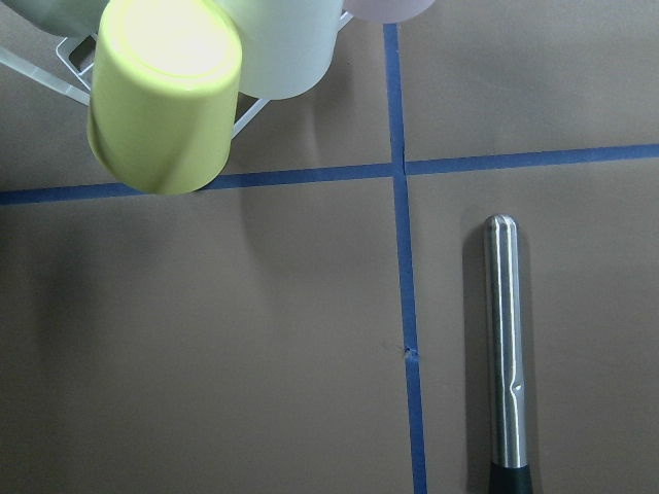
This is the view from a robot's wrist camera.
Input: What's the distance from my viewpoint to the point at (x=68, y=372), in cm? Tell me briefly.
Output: The point at (x=68, y=372) sits about 35.4 cm away.
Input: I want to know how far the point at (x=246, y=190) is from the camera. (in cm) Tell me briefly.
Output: Close to 34.8 cm.
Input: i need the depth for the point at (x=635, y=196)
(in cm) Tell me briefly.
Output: Its depth is about 34.1 cm.
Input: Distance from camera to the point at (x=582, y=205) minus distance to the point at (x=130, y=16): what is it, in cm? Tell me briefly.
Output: 15.0 cm, approximately.
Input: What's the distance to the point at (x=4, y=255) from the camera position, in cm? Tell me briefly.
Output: That's 35.3 cm.
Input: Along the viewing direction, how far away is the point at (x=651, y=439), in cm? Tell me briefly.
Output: It's 34.5 cm away.
